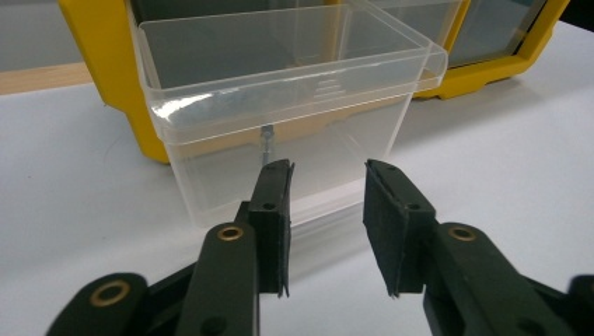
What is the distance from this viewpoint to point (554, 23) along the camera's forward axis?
0.30 m

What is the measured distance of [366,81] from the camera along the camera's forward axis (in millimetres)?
115

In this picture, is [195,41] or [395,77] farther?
[195,41]

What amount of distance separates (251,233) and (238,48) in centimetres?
12.8

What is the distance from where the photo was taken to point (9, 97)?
0.26m

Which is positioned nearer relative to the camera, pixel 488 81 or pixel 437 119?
pixel 437 119

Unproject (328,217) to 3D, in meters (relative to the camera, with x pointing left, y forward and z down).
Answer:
(-0.019, 0.190, 0.031)

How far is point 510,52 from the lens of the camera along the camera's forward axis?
318 millimetres

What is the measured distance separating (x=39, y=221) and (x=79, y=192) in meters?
0.03

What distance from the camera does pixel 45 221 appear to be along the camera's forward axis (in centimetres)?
17.6

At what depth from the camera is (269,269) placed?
80mm

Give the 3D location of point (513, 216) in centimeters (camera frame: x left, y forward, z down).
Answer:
(-14.3, 20.0, 3.2)

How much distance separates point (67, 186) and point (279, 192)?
0.18 meters

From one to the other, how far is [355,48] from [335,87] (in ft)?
0.26

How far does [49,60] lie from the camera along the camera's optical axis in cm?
105.6

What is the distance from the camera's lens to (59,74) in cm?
32.6

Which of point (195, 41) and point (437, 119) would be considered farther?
point (437, 119)

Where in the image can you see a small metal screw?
[266,143]
